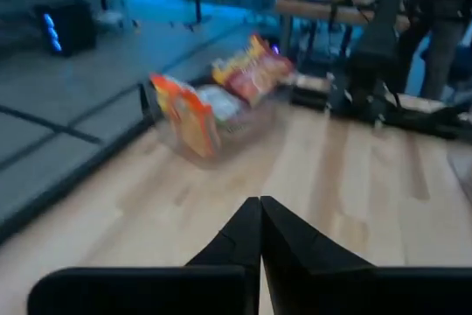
the depth at the red ramen packet?
(A) 978 mm
(B) 474 mm
B

